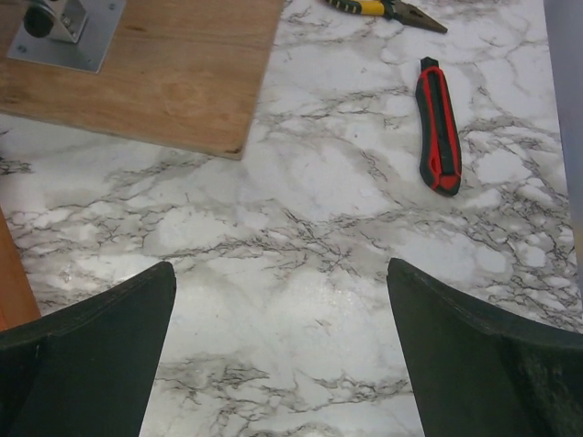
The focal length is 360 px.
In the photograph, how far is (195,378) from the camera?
1.030ft

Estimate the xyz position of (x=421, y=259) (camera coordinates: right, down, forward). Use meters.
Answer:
(0.127, 0.040, 0.350)

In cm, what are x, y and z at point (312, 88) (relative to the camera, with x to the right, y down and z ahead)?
(2.3, -14.4, 40.0)

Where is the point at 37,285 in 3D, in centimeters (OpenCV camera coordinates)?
(-23.6, 6.3, 33.2)

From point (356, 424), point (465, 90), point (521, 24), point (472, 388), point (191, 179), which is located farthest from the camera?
point (521, 24)

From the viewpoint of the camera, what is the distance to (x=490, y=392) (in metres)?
0.070

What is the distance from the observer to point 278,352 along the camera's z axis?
32.2 centimetres

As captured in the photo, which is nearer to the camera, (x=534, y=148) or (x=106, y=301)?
(x=106, y=301)

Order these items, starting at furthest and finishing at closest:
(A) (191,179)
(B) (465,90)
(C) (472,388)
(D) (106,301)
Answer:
(B) (465,90) > (A) (191,179) > (D) (106,301) > (C) (472,388)

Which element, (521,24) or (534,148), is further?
(521,24)

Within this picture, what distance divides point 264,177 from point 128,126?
15.0cm

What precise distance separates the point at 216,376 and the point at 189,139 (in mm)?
229

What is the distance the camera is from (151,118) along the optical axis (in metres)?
0.372

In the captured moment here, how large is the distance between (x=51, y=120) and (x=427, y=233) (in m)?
0.400

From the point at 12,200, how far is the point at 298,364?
1.050 ft

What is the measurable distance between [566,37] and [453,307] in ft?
1.660

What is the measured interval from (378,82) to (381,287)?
22.9cm

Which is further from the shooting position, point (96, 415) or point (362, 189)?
point (362, 189)

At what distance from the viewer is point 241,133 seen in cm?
37.0

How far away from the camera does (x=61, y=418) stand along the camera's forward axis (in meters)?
0.076

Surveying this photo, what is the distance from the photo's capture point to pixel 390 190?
36.9 centimetres

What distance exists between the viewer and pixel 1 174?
0.361m

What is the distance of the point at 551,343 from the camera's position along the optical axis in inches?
2.38
